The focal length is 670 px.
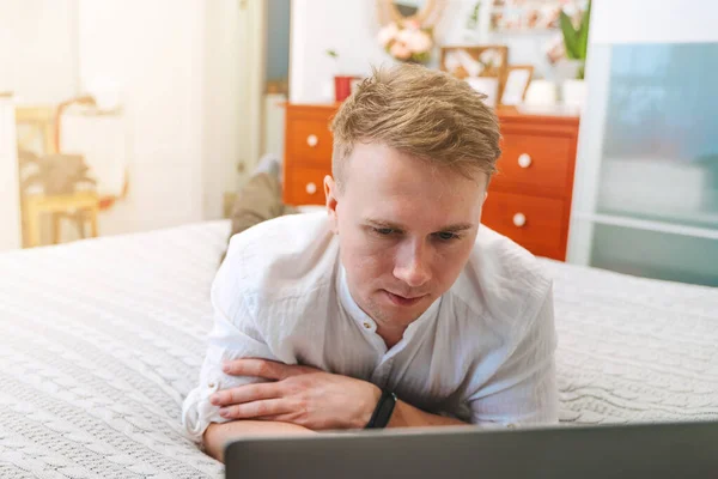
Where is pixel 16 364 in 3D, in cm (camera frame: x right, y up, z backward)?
(-59, -22, -115)

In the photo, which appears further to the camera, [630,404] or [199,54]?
[199,54]

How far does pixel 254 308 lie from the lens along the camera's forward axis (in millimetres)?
1021

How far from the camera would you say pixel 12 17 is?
3352 millimetres

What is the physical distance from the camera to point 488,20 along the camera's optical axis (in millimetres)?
3135

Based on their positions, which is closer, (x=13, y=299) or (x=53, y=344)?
(x=53, y=344)

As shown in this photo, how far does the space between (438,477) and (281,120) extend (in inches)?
183

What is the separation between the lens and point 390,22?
3.42 meters

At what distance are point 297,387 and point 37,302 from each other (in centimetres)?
77

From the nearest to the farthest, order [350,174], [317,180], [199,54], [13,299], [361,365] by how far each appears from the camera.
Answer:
[350,174], [361,365], [13,299], [317,180], [199,54]

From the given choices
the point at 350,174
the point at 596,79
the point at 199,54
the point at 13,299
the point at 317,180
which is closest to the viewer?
the point at 350,174

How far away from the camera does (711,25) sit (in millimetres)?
2254

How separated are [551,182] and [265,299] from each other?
5.86ft

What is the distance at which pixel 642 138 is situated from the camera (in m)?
2.45

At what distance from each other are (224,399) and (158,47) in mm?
3442

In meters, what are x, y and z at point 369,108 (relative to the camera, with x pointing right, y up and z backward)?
(0.01, 0.17, -0.87)

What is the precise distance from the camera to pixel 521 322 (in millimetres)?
1011

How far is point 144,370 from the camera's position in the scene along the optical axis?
1.19 m

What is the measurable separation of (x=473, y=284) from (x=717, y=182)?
1.68 meters

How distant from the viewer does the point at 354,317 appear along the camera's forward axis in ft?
3.43

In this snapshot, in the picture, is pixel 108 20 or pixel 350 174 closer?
pixel 350 174

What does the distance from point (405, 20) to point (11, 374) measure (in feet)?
8.81

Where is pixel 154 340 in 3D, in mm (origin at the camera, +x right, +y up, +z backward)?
(-400, -198, -1310)
